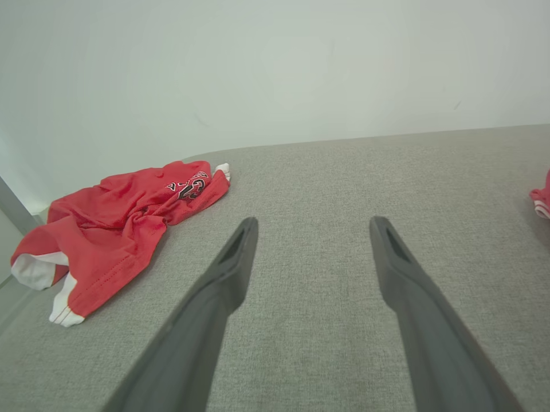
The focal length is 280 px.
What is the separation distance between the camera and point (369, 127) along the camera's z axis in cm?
63.5

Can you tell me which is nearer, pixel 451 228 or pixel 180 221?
pixel 451 228

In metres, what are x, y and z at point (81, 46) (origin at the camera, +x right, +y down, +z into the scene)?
(-0.421, -0.348, 0.651)

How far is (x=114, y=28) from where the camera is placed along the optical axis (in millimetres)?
620

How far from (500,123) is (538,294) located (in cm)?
57.3

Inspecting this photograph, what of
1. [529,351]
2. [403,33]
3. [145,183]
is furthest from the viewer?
[403,33]

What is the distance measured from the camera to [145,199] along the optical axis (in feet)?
1.141

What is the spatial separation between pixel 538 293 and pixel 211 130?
2.225 feet

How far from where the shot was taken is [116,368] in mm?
216

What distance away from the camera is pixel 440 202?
26.8 cm

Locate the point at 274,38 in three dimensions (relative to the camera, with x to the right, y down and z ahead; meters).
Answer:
(0.000, -0.340, 0.576)

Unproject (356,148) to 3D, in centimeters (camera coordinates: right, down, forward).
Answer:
(12.4, -8.9, 42.0)

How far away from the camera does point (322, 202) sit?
31.2 centimetres

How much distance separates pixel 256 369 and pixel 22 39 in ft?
2.863

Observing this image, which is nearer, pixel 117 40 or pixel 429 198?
pixel 429 198

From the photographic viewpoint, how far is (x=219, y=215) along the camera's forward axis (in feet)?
1.107

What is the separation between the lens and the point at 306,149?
45.5 cm

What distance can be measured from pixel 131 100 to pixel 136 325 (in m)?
0.613

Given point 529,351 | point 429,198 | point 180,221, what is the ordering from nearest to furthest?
point 529,351 → point 429,198 → point 180,221

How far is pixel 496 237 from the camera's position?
8.64 inches

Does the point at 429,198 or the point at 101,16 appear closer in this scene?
the point at 429,198

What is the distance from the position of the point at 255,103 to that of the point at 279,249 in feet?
1.556

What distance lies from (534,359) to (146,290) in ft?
1.014
